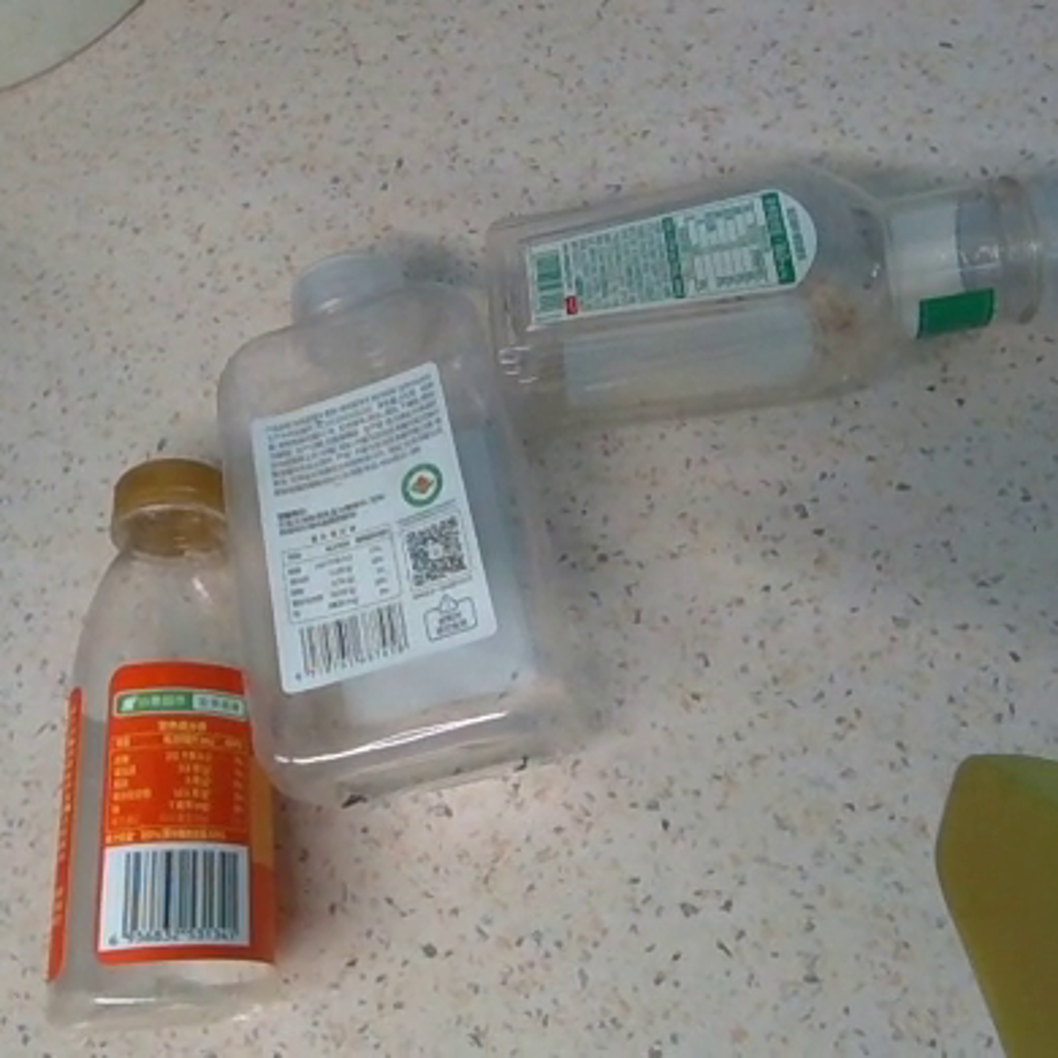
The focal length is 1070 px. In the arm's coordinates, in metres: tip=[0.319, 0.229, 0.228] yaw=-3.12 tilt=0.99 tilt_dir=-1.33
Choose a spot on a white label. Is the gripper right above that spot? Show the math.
White label: pixel (364, 503)
Going straight down, the gripper lands at: (672, 927)
Offset right in the image ≈ -0.065 m
Offset up in the image ≈ 0.107 m
Image right, in the arm's axes = (cos(yaw), sin(yaw)) = (cos(-3.12), sin(-3.12)) = (-1.000, -0.022)
Image up, in the arm's axes = (-sin(yaw), cos(yaw)) = (0.022, -1.000)
Move = offset right · image right + offset up · image up = -0.065 · (-1.000, -0.022) + 0.107 · (0.022, -1.000) = (0.067, -0.106) m
Target = tip + move = (0.319, 0.229) + (0.067, -0.106) = (0.386, 0.123) m
Distance to move = √(0.067² + (-0.106)²) = 0.125 m
Lined up (within 0.02 m)? 0.125 ≥ 0.02, so no
